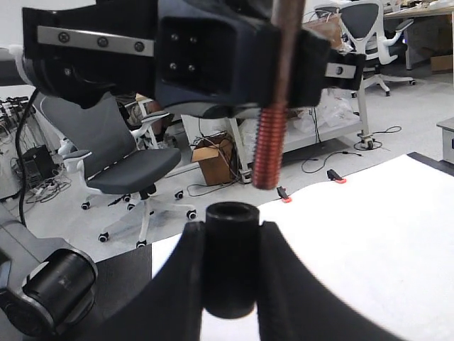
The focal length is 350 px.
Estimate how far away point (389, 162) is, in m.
0.77
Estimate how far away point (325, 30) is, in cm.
234.2
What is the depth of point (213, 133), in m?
2.73
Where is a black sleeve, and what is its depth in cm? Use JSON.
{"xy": [230, 266], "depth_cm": 10.7}
